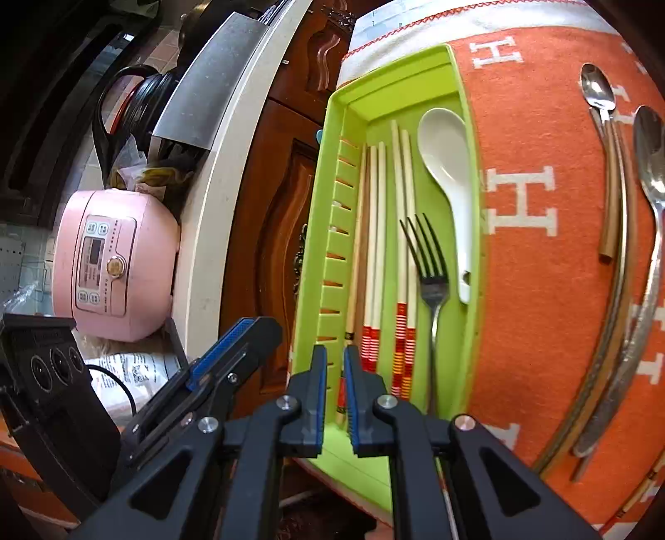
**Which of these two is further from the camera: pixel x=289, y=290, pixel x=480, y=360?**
pixel x=289, y=290

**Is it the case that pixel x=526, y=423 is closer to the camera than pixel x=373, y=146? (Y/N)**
Y

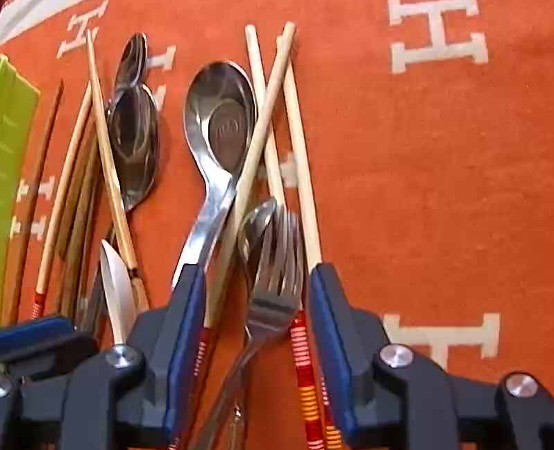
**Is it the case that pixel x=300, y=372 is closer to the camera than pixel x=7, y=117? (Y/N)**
Y

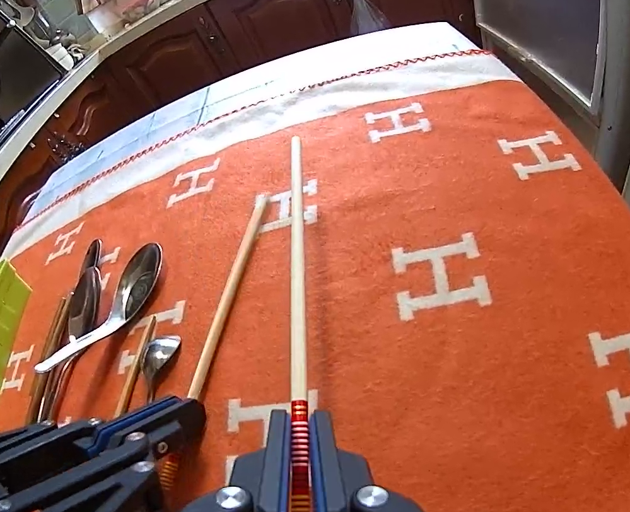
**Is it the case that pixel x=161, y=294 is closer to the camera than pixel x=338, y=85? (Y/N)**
Y

